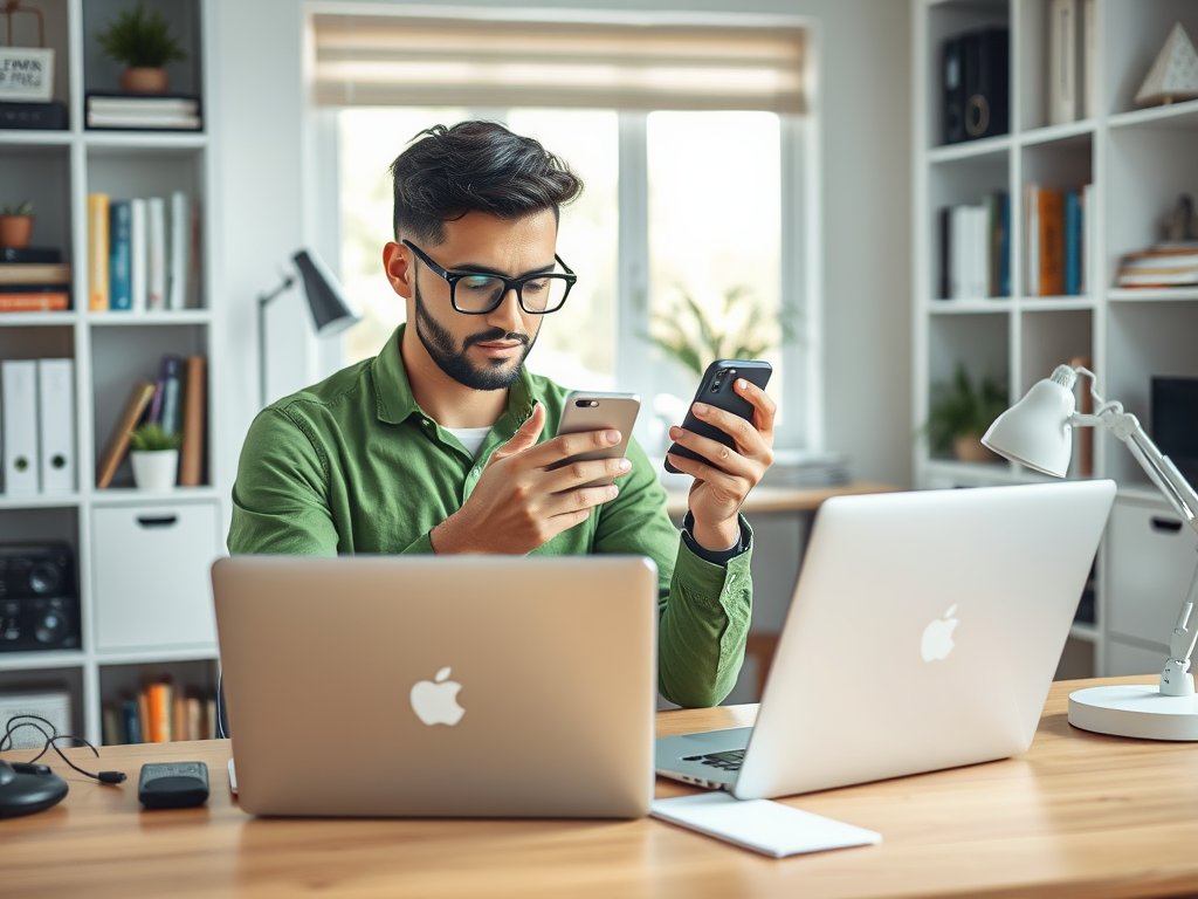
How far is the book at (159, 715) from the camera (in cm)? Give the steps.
Edge pixels: (159, 681), (159, 742)
Actual size ≈ 14.8 cm
Size in the image = 742 − 681 = 61 px
Focal length ≈ 1350 px
Distance = focal length × actual size / size in the image = 1350 × 14.8 / 61 = 327.5 cm
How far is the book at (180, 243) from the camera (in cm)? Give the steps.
Edge pixels: (180, 191), (178, 309)
Actual size ≈ 28.6 cm
Size in the image = √((180 − 178)² + (309 − 191)²) = 118 px
Distance = focal length × actual size / size in the image = 1350 × 28.6 / 118 = 327.2 cm
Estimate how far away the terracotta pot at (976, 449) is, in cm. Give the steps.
Edge pixels: (955, 458), (999, 458)
Actual size ≈ 12.7 cm
Size in the image = 999 − 955 = 44 px
Distance = focal length × actual size / size in the image = 1350 × 12.7 / 44 = 389.7 cm
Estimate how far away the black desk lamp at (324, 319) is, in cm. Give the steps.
Edge pixels: (259, 404), (358, 313)
Actual size ≈ 32.3 cm
Size in the image = √((358 − 259)² + (404 − 313)²) = 134 px
Distance = focal length × actual size / size in the image = 1350 × 32.3 / 134 = 325.4 cm
